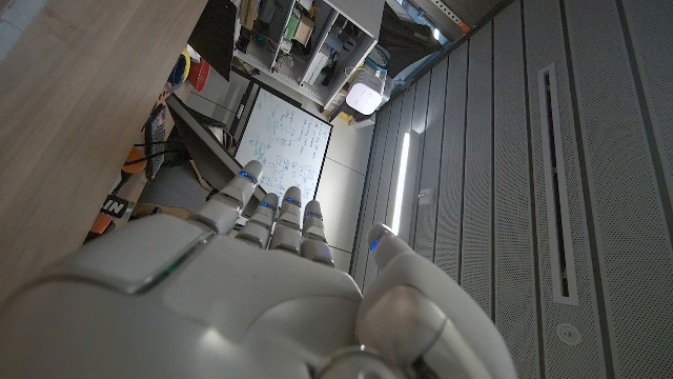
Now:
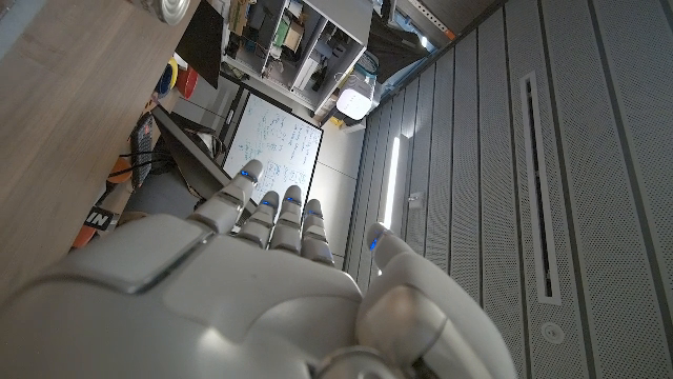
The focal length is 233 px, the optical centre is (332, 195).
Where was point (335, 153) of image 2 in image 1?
[344, 148]
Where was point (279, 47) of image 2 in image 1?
[289, 41]
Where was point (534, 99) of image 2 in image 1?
[553, 93]
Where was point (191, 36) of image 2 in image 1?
[204, 27]
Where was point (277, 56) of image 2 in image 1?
[287, 50]
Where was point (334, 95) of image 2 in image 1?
[344, 90]
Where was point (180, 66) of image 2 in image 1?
[192, 59]
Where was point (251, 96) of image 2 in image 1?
[261, 91]
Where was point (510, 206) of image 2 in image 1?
[525, 204]
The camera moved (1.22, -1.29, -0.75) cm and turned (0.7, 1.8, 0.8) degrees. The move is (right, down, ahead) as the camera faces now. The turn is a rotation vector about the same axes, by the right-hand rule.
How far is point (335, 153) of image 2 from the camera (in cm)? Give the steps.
Match in image 1: (344, 148)
Lens distortion: small
Without the rotation = (344, 148) rotated by (-0.7, -1.8, -0.8) degrees = (336, 151)
Parallax in y = 151 - 153 = -2 px, too small to triangulate
Depth by eye ≈ 288.2 cm
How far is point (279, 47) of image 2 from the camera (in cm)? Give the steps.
Match in image 1: (289, 41)
Lens distortion: small, but non-square pixels can throw off triangulation
Depth by eye ≈ 203.0 cm
